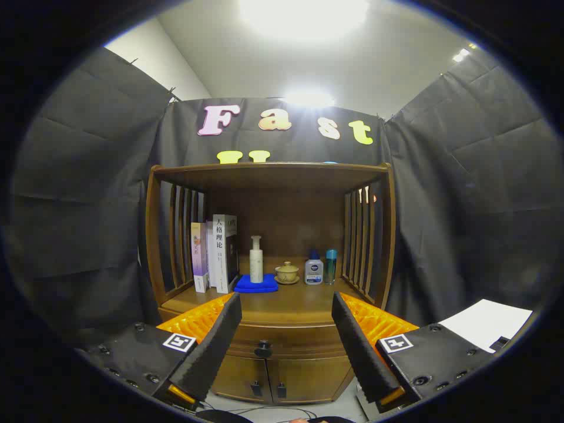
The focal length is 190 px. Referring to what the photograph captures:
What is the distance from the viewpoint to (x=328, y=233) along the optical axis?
69.5 centimetres

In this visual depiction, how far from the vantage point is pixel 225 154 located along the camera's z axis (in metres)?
1.082

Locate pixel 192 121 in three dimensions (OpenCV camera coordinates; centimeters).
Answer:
(-61.3, -70.5, 108.0)

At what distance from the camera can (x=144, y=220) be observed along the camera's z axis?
85.4cm

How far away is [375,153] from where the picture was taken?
1.312m

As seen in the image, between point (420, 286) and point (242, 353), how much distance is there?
3.171 ft

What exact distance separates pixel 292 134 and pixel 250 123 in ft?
0.974

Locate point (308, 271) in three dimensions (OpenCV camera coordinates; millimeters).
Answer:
(87, 225, 601)

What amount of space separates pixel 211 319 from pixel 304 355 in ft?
1.273

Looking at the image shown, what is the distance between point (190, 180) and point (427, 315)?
1.251 m

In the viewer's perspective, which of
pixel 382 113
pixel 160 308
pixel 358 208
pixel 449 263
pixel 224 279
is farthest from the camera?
pixel 382 113

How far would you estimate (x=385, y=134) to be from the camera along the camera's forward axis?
4.468ft

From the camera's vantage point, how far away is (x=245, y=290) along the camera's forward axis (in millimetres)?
516

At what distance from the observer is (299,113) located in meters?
1.236

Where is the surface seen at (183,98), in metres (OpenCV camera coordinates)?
(-0.904, -1.183, 1.276)

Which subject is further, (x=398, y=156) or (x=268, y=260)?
(x=398, y=156)

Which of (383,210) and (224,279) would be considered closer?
(383,210)

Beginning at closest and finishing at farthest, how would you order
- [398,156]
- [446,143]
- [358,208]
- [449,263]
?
1. [358,208]
2. [449,263]
3. [446,143]
4. [398,156]

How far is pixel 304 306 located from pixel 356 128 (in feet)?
4.815

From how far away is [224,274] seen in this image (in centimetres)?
50.2

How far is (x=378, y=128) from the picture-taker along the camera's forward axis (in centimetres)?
136.4

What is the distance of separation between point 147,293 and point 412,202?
5.585 ft
